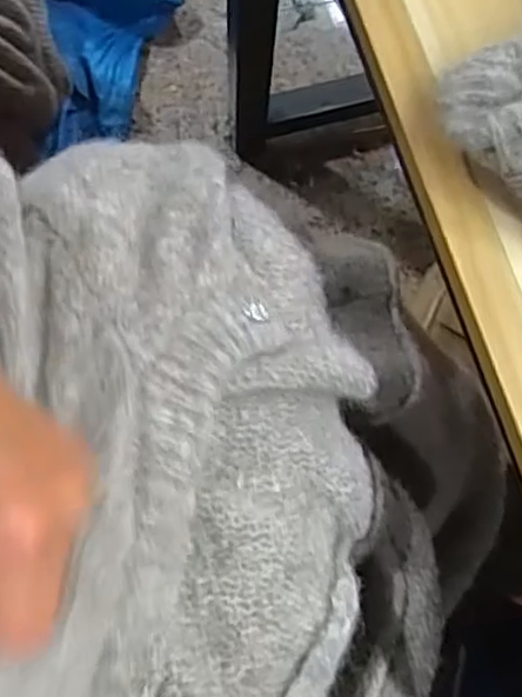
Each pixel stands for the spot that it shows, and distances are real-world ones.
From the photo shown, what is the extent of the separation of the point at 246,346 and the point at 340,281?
9.4 centimetres

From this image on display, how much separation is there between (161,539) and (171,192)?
195 mm

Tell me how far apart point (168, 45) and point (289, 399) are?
0.918 metres

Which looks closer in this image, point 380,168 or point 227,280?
point 227,280

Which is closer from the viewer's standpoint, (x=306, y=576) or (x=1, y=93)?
(x=306, y=576)

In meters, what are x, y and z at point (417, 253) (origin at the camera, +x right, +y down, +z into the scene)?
(0.238, -0.147, 1.092)

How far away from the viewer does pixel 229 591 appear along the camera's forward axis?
336 mm

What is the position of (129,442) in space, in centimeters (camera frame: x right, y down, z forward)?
(-5.6, 3.8, 31.6)

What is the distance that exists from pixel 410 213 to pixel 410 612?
780 mm

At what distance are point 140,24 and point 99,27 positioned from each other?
66mm

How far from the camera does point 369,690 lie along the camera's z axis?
400 mm

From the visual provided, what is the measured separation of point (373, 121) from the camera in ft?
3.561

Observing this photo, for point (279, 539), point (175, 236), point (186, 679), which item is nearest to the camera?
point (186, 679)

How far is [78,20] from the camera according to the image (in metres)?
1.069

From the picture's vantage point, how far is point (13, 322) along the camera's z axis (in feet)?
1.085

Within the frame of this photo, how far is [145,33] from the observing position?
1.110 m

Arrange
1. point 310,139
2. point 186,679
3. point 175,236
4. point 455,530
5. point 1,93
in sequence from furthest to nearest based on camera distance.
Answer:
point 310,139
point 1,93
point 455,530
point 175,236
point 186,679

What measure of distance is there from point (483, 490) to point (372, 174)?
0.678 m

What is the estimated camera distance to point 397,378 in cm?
40.8

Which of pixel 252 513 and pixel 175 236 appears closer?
pixel 252 513

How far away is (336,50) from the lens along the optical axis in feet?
3.734

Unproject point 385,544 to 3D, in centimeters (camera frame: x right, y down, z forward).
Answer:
(7.1, 10.8, 43.5)

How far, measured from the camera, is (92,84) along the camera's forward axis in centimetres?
108.6
